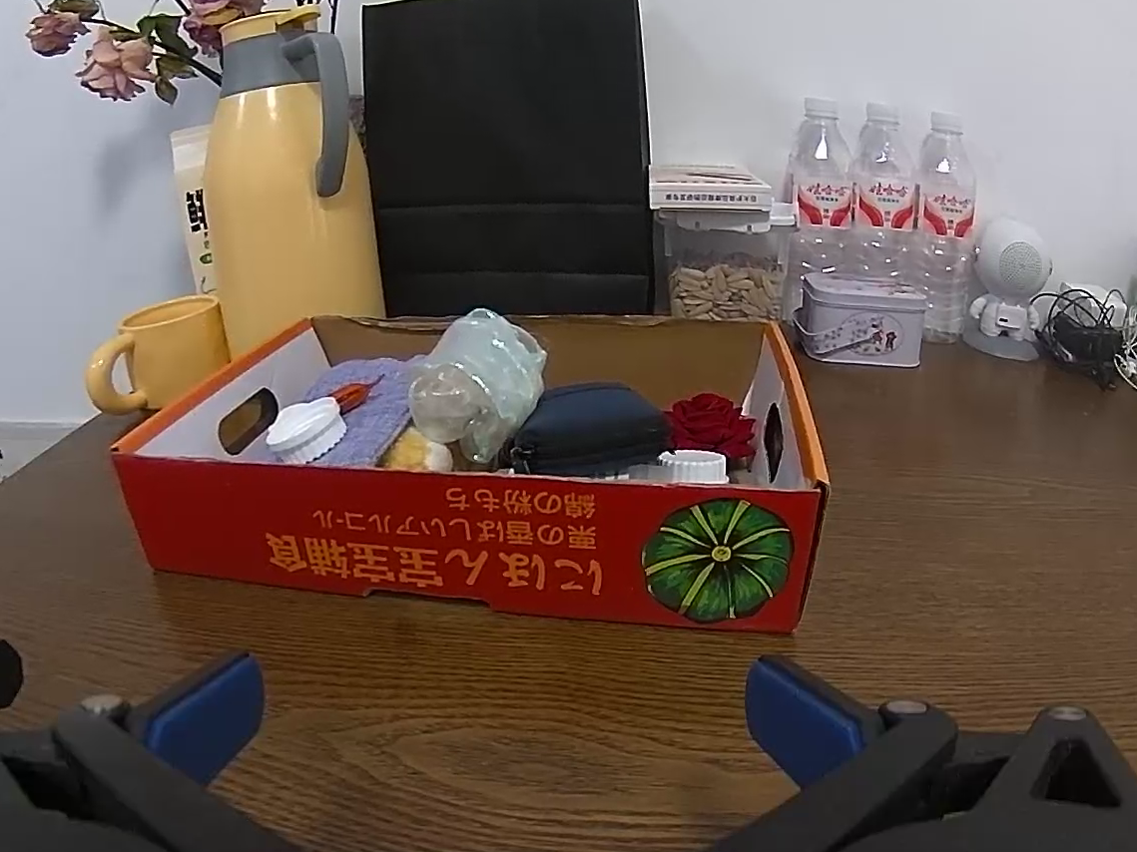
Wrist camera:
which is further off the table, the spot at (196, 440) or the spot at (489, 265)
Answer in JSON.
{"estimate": "spot at (489, 265)"}

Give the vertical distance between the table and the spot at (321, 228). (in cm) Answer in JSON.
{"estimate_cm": 13.2}

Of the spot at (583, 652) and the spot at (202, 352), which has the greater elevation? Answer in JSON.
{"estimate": "spot at (202, 352)"}

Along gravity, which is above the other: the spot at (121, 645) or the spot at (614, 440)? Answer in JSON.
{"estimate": "spot at (614, 440)"}

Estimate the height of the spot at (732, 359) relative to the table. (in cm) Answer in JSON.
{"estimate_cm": 4.6}

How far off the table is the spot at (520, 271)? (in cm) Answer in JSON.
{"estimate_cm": 6.5}

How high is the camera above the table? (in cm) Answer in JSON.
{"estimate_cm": 20.0}

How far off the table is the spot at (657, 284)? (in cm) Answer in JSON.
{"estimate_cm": 5.2}

